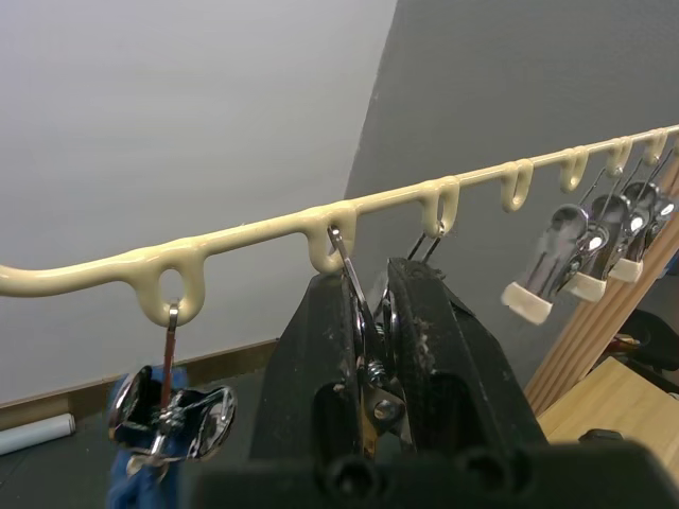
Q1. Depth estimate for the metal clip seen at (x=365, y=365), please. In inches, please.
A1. 3.4 inches

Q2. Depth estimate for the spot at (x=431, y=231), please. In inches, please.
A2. 5.6 inches

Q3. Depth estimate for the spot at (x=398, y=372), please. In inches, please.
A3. 3.2 inches

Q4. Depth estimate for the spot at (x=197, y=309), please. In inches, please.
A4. 4.0 inches

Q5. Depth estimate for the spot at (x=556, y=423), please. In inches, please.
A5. 15.7 inches

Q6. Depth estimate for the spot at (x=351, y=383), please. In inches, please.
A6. 2.5 inches

